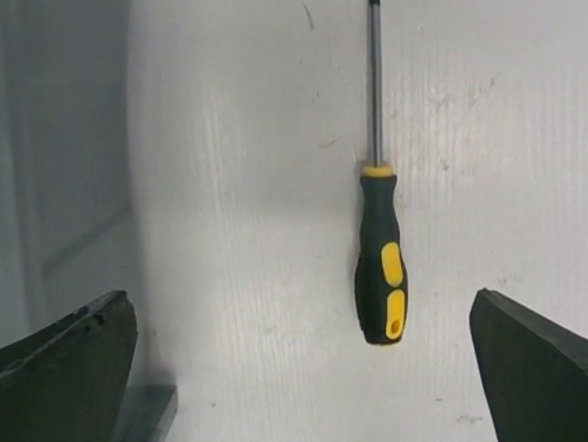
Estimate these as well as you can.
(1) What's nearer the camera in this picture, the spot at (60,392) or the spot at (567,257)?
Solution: spot at (60,392)
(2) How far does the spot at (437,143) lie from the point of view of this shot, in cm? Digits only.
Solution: 33.2
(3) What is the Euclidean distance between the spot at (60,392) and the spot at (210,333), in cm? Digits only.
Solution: 26.5
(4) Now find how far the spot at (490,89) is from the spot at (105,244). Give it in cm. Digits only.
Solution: 23.4
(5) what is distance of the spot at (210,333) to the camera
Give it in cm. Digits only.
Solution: 36.5
